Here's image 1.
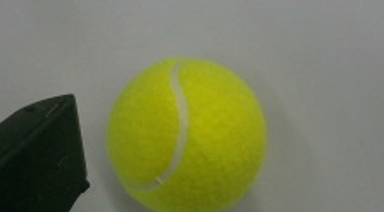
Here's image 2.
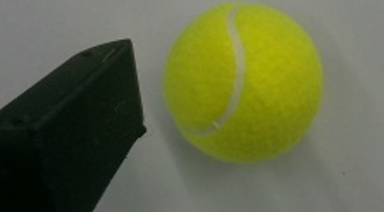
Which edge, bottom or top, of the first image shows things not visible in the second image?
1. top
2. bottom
1. top
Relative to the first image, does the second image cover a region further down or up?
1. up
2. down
2. down
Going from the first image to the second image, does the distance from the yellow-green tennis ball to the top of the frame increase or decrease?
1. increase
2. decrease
2. decrease
